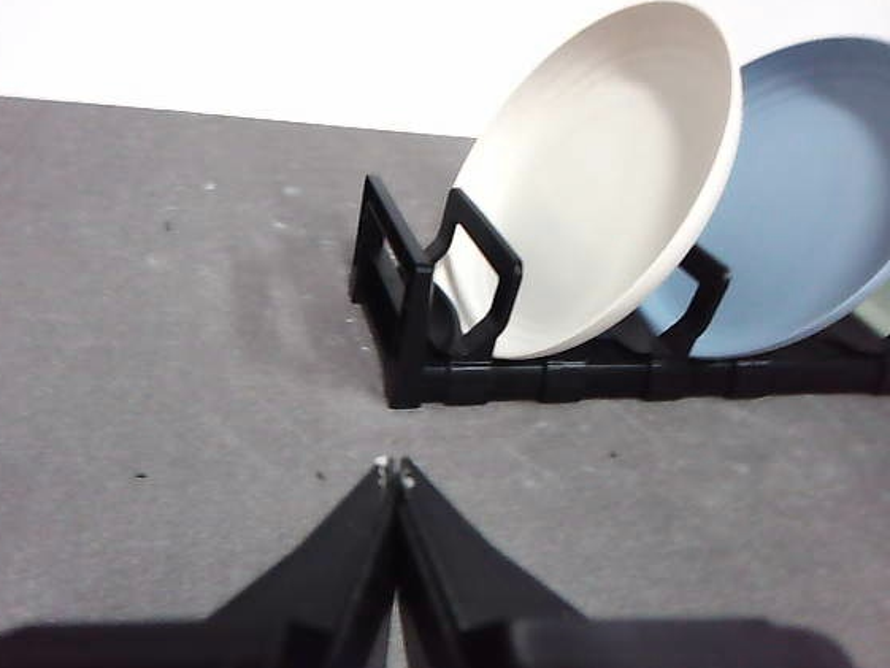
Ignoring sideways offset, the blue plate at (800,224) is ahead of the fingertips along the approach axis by 29 centimetres.
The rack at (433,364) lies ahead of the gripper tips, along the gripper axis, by 22 centimetres.
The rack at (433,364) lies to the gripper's right.
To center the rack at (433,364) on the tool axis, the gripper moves 2 centimetres to the right and 7 centimetres down.
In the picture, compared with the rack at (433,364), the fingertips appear lower.
